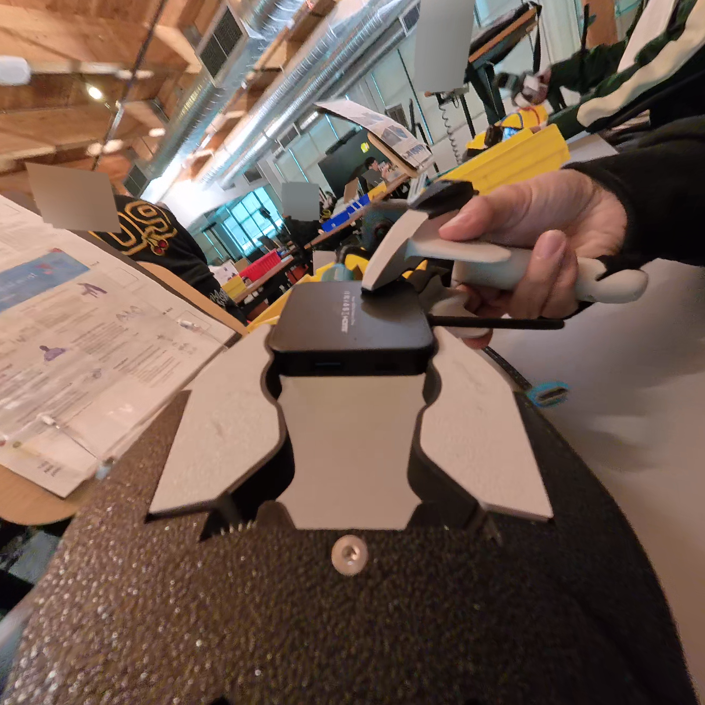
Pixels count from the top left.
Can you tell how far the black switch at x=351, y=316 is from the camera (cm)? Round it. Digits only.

12

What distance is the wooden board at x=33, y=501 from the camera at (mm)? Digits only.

290

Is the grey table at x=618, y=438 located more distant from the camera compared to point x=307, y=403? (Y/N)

N

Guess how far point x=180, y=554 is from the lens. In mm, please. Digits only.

52

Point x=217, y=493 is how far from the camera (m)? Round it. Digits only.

0.06

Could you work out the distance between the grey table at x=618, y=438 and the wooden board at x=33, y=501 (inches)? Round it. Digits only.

19

